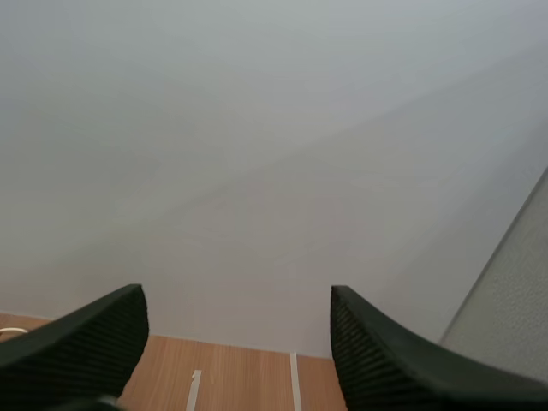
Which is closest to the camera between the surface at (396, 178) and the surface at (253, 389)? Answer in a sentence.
Measured from the camera, the closer of the surface at (396, 178) and the surface at (253, 389) is the surface at (396, 178).
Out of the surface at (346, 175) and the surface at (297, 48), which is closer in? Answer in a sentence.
Comparing the surface at (346, 175) and the surface at (297, 48), the smaller distance from the camera belongs to the surface at (297, 48).
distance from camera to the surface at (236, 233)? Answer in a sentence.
The photo places the surface at (236, 233) at a depth of 48.6 centimetres.
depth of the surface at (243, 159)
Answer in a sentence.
In this image, the depth of the surface at (243, 159) is roughly 43.5 centimetres.
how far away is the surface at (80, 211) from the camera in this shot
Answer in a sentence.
Relative to the camera, the surface at (80, 211) sits at a depth of 46.3 centimetres.
